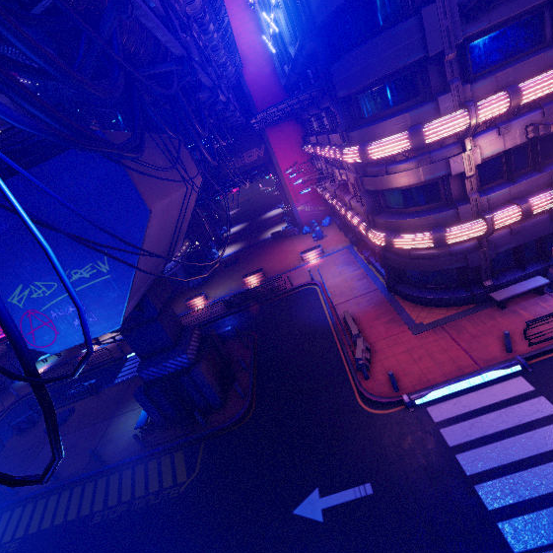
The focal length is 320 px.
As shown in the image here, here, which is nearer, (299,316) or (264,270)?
(299,316)

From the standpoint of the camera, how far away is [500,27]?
39.6ft

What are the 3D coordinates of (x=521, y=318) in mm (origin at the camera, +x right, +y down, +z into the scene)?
(11192, 1937, 14229)

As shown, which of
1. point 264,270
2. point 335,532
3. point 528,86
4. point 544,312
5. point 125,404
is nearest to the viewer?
point 335,532

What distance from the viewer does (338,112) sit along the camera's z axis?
15.9m

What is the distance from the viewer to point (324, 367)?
1702 cm

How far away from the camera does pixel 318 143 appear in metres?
25.7

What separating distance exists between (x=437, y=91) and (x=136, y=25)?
37.4ft

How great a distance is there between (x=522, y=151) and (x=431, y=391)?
11.5 m

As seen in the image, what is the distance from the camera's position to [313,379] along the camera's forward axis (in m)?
16.6

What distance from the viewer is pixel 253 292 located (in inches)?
1079

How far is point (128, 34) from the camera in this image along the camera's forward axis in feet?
21.5

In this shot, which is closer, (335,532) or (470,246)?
(335,532)

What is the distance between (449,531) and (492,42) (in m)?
17.4

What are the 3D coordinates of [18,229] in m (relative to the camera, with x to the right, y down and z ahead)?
(-8.76, -1.60, 10.82)

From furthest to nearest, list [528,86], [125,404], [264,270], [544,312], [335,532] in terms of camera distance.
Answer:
[264,270] > [125,404] > [544,312] > [528,86] > [335,532]

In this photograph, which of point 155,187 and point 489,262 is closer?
point 155,187

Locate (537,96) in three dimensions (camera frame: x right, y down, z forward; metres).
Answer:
(10.08, -6.96, 11.97)

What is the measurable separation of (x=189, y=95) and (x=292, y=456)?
48.4 feet

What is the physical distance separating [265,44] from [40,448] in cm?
3859

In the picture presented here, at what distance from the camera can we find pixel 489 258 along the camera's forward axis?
15018mm

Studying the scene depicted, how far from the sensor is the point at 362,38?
42.5ft

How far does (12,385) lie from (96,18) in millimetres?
40272
